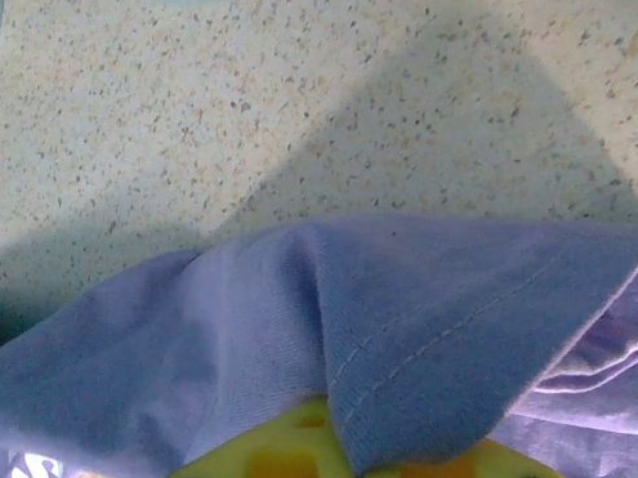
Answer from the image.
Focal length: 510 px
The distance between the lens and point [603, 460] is 6 in.
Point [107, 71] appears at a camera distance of 11 in.
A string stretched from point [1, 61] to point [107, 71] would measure 4 in.
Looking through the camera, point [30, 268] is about 12 in away.
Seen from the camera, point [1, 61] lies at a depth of 13 in.
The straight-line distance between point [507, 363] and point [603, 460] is 4 in.
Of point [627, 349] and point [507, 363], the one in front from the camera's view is point [507, 363].
